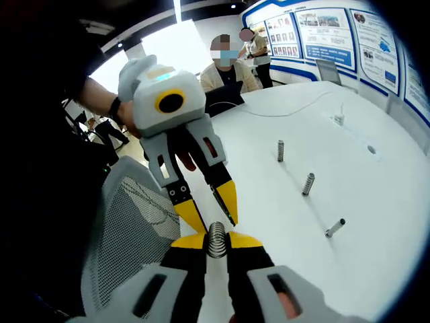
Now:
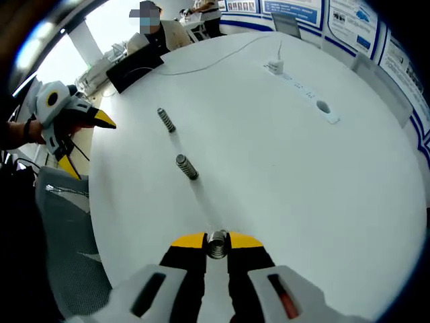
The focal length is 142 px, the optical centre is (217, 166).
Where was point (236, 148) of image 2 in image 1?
[328, 177]
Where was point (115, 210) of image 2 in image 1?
[224, 219]
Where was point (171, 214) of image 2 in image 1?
[290, 222]
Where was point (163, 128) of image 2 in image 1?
[272, 157]
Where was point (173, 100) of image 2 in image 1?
[271, 137]
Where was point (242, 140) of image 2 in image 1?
[331, 172]
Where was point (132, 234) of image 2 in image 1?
hidden
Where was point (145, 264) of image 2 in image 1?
hidden
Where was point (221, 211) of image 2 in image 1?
[325, 218]
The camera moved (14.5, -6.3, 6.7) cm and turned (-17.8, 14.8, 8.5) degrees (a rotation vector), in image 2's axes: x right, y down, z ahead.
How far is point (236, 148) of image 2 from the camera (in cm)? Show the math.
Same point in image 1: (328, 177)
Lens distortion: too large to triangulate
Estimated depth ~ 22.7 cm
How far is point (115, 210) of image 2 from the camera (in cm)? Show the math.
Same point in image 1: (224, 219)
Lens distortion: too large to triangulate
Estimated depth ~ 21.0 cm
